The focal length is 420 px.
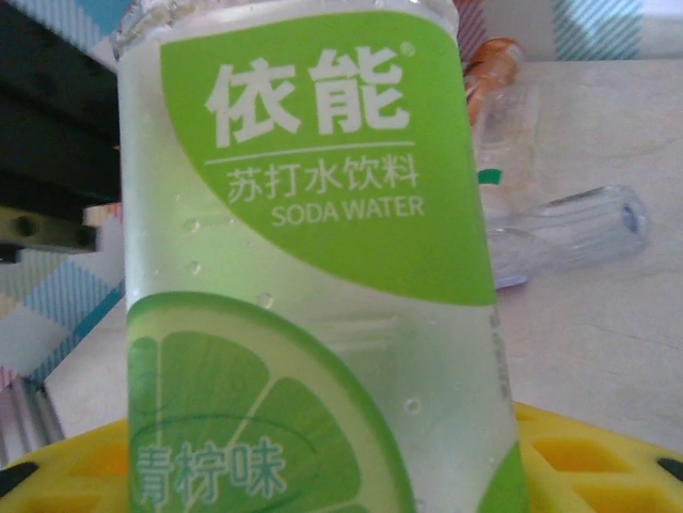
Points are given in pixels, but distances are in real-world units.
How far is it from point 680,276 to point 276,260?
1.174 feet

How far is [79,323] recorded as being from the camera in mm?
653

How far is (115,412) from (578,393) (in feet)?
1.538

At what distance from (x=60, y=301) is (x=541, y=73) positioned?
736mm

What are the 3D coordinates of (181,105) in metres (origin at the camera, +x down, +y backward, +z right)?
(-0.021, -0.058, -0.021)

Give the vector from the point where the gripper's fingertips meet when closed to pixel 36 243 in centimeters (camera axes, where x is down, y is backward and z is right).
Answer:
(-4.0, -3.2, -9.1)

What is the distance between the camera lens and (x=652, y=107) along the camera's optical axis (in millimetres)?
404

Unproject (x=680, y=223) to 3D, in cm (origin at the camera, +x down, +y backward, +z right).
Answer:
(-2.7, -32.4, 26.9)

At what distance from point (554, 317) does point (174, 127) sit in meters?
0.334

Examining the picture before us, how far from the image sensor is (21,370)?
61.8 centimetres

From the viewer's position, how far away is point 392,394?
0.052m

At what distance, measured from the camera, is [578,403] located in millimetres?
282

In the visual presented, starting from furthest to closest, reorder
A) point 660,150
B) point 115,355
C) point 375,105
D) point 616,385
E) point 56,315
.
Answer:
point 56,315
point 115,355
point 660,150
point 616,385
point 375,105

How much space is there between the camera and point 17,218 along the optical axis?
12.1cm

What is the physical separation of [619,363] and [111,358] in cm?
55.3

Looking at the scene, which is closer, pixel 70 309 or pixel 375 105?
pixel 375 105

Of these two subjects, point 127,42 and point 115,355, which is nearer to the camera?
point 127,42

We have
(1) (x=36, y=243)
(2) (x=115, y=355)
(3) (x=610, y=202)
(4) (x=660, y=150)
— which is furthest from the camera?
(2) (x=115, y=355)

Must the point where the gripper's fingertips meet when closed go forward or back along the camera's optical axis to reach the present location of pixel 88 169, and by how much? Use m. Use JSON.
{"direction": "forward", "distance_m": 0.044}

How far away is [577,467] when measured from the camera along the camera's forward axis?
0.227 ft

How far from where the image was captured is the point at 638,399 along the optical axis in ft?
0.881

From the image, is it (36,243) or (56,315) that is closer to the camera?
(36,243)

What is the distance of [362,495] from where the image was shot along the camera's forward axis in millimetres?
50

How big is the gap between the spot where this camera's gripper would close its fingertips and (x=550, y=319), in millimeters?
285

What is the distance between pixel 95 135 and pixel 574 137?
439 mm

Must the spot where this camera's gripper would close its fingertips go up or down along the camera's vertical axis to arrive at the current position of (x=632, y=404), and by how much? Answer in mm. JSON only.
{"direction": "down", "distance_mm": 60}

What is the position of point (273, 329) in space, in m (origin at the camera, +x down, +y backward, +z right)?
(0.009, -0.053, -0.008)
